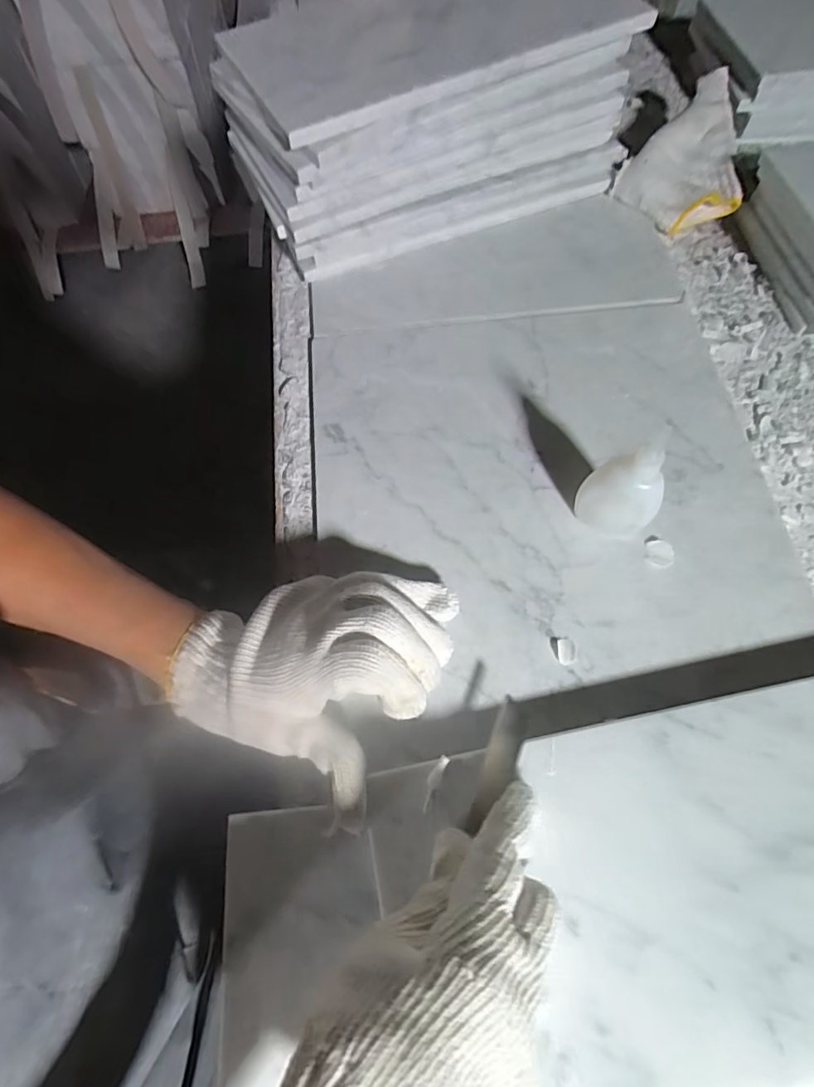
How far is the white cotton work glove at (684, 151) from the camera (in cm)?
45.9
